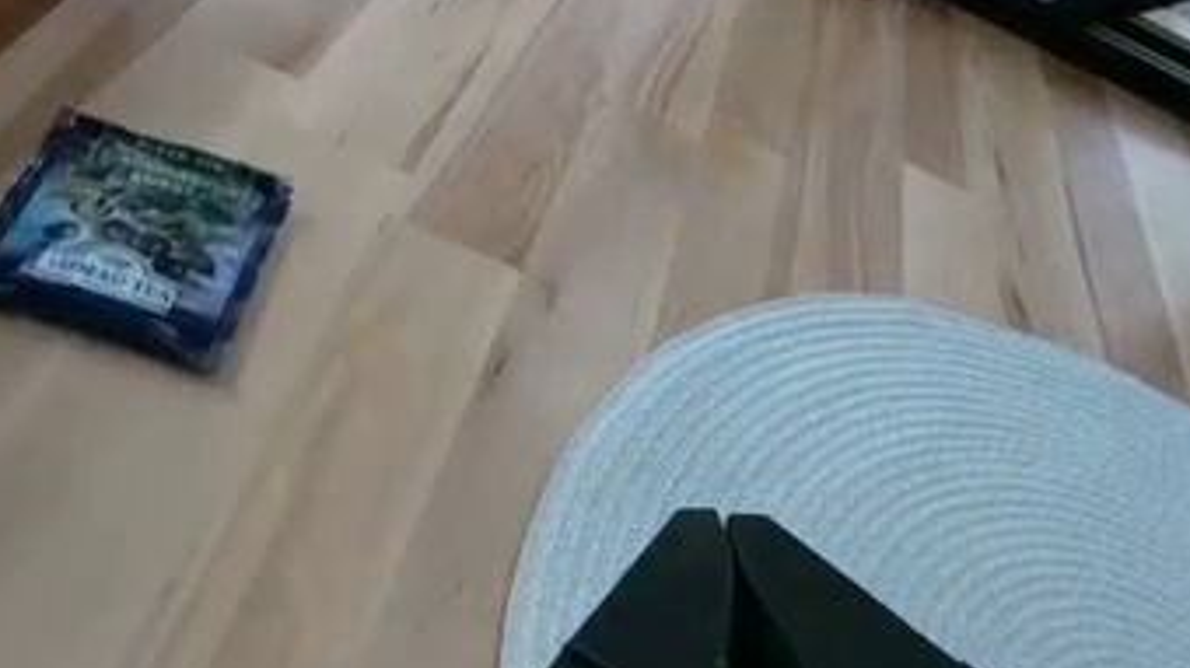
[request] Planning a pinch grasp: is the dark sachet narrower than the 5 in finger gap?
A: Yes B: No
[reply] A: Yes
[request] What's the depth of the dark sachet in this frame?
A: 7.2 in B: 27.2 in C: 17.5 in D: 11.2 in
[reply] D: 11.2 in
